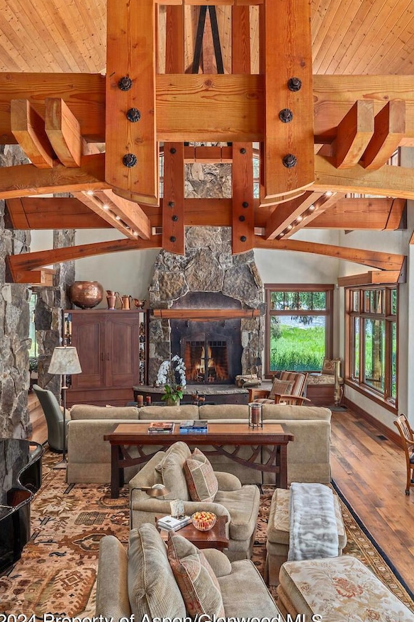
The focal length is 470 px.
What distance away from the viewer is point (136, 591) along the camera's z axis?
81.3 inches

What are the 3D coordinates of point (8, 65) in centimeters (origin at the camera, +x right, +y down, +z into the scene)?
(-196, -243, 465)

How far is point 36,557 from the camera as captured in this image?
377 centimetres

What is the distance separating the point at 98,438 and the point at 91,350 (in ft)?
12.7

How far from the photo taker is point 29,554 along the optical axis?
12.5 ft

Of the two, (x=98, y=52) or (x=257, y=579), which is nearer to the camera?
(x=257, y=579)

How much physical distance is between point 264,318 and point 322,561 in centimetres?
735

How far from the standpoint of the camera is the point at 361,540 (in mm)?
4045

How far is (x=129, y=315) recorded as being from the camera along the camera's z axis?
30.0 ft

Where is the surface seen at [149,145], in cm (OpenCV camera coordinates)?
(-24, -70, 198)

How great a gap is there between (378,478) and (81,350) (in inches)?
225

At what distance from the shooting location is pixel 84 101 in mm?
2190

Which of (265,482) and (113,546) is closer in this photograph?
(113,546)

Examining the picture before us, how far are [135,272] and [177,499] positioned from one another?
6.91 meters

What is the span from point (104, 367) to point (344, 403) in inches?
188

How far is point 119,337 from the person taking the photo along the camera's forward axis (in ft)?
29.9

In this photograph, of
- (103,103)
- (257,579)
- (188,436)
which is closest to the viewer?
(103,103)

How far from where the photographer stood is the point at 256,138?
6.92 ft

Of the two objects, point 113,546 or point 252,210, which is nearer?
point 113,546

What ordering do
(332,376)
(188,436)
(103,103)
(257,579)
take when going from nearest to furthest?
1. (103,103)
2. (257,579)
3. (188,436)
4. (332,376)

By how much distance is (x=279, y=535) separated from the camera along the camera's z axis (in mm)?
3337

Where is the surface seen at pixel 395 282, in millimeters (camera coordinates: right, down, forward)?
(2645, -398, 6582)

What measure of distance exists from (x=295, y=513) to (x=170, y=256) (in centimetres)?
680
